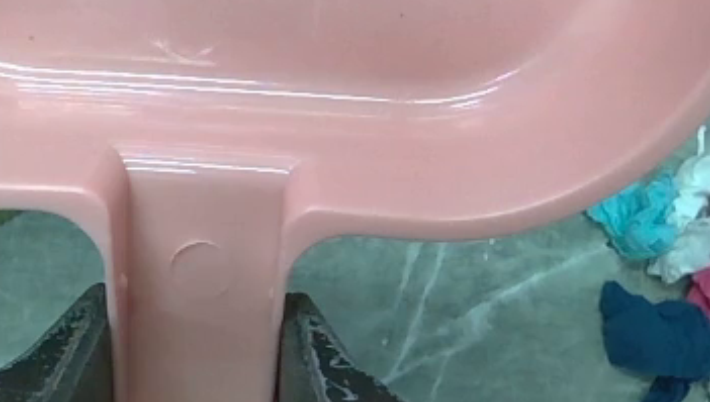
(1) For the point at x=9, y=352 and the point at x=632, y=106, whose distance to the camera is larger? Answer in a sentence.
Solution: Of the point at x=9, y=352 and the point at x=632, y=106, the one sitting further away is the point at x=9, y=352.
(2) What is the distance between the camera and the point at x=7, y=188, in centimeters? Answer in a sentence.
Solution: The point at x=7, y=188 lies at roughly 11.5 cm from the camera.
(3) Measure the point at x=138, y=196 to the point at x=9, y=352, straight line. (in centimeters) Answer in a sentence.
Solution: The point at x=9, y=352 lies at a distance from the point at x=138, y=196 of about 29.9 cm.
